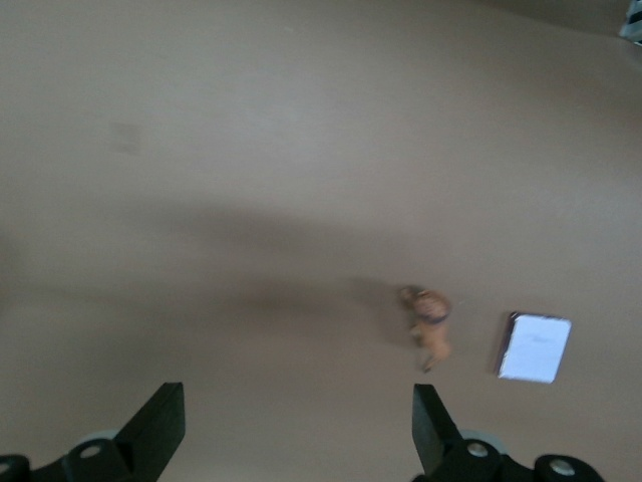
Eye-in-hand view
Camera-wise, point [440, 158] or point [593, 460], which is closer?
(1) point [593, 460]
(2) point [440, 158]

(2) point [440, 158]

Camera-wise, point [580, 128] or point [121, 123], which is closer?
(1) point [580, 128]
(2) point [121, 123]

(2) point [121, 123]

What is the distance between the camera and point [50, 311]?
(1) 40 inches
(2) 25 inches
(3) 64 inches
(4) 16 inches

(4) 16 inches

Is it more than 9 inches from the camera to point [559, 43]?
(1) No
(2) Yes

(2) Yes

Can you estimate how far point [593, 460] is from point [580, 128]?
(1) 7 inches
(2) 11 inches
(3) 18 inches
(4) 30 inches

(3) 18 inches

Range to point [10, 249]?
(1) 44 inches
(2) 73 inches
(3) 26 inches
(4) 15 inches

(4) 15 inches

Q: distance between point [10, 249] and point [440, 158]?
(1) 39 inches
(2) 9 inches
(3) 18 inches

(3) 18 inches

